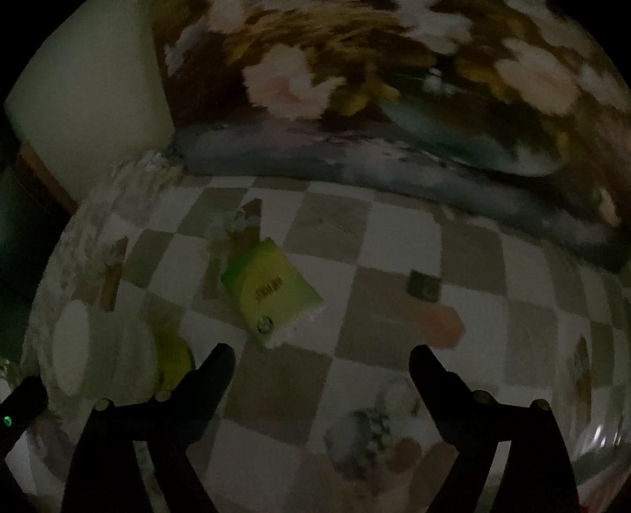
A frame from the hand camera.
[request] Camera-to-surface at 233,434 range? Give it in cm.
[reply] 13.1
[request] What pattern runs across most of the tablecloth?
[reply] It has a checked pattern of light and darker squares.
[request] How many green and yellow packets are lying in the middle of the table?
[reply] One packet
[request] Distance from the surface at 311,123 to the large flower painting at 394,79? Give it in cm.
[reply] 7.8
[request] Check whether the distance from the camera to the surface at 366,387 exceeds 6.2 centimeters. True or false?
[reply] true
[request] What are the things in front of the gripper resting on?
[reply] They are resting on a table covered with a patterned tablecloth.
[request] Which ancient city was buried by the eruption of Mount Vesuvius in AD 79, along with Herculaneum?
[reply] The Roman city of Pompeii was buried by that eruption.
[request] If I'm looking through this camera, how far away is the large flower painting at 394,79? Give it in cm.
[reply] 12.2
